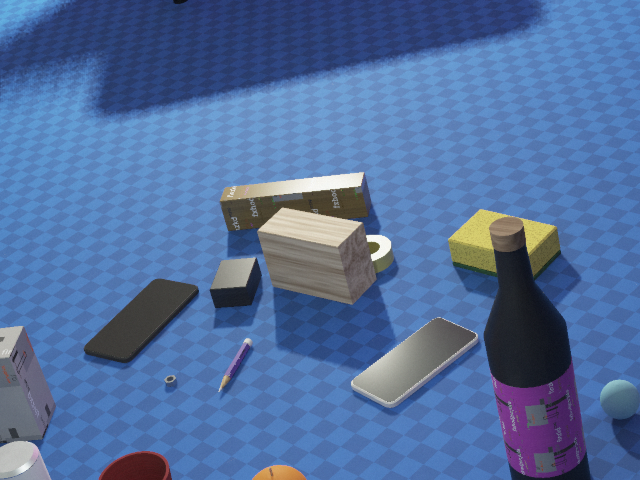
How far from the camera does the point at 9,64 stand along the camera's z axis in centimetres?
261.3

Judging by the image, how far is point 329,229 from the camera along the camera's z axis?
1749 mm

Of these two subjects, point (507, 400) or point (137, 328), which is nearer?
point (507, 400)

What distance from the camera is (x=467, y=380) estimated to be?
62.64 inches

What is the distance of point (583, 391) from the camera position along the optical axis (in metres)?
1.534

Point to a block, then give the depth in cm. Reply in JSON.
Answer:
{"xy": [317, 255], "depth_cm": 174.2}

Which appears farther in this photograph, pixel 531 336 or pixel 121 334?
pixel 121 334

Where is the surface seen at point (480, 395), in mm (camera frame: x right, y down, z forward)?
(172, 166, 1565)

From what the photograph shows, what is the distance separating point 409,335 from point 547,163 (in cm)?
38.2

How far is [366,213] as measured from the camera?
191.4 centimetres

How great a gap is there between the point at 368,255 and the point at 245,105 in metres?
0.579

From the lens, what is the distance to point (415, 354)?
1.636 m

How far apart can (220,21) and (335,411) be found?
114.3 cm

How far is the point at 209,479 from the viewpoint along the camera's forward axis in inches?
60.90

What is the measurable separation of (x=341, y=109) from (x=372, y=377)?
668mm

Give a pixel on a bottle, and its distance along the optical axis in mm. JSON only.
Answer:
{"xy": [532, 369], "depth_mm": 1312}

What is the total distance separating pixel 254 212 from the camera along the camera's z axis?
6.364ft

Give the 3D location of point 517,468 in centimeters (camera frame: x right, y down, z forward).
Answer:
(18.8, 21.7, 139.4)

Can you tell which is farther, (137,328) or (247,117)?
(247,117)
